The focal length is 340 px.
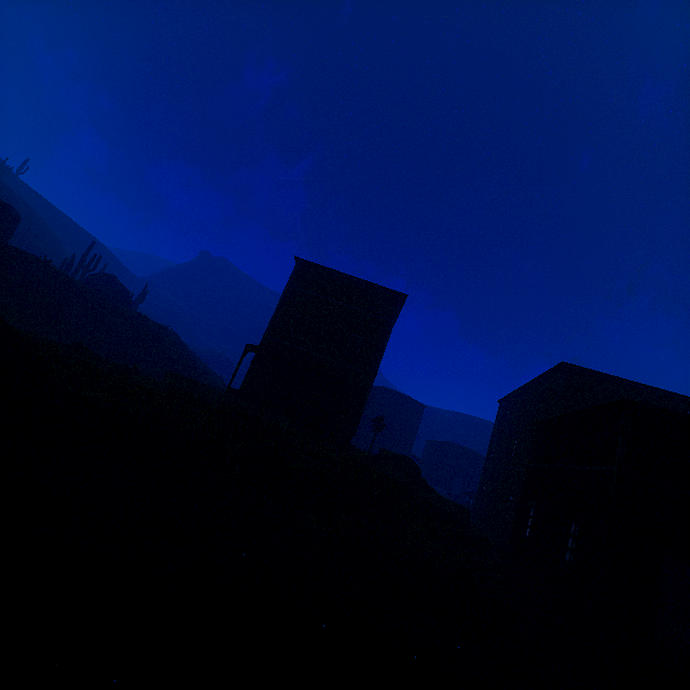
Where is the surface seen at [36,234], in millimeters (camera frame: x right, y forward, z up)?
(-46864, 52344, 16766)

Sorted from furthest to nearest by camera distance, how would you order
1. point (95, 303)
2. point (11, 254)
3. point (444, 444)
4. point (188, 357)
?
point (444, 444)
point (188, 357)
point (95, 303)
point (11, 254)

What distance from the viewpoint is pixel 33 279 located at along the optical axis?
2550 centimetres

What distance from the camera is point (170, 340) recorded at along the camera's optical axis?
3797 cm

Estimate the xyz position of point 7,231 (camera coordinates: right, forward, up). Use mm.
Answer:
(-31656, 32312, 10653)

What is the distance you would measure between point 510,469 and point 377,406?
27.0 metres

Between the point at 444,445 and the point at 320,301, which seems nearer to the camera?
the point at 320,301

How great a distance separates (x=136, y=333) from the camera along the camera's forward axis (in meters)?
33.7

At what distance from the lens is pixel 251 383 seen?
22688 mm

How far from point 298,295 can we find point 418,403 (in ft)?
105

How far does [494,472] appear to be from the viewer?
2716cm

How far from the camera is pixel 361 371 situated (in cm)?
2292

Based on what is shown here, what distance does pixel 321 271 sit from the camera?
24750 millimetres

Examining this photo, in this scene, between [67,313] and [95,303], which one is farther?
[95,303]

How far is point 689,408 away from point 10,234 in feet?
176

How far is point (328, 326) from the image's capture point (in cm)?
2370

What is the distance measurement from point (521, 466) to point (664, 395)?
330 inches

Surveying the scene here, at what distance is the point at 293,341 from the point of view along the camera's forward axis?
76.9 feet

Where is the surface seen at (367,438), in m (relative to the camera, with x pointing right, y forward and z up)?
(3.11, 48.50, -13.11)

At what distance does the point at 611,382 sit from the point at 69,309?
37673 millimetres

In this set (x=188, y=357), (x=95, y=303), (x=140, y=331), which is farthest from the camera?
(x=188, y=357)

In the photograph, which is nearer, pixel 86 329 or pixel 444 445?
pixel 86 329

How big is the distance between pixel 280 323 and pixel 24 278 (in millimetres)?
19058
